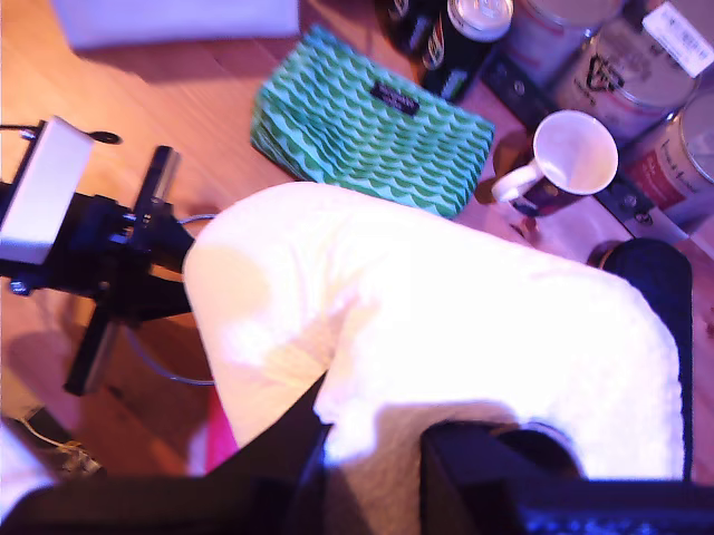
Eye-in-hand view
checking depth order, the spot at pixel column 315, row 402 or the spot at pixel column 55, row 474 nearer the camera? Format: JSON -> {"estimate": "spot at pixel column 315, row 402"}
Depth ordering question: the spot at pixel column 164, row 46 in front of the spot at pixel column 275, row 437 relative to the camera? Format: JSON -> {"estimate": false}
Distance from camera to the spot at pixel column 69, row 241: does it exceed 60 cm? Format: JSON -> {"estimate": false}
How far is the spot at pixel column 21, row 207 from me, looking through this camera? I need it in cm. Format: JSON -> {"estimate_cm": 23.6}
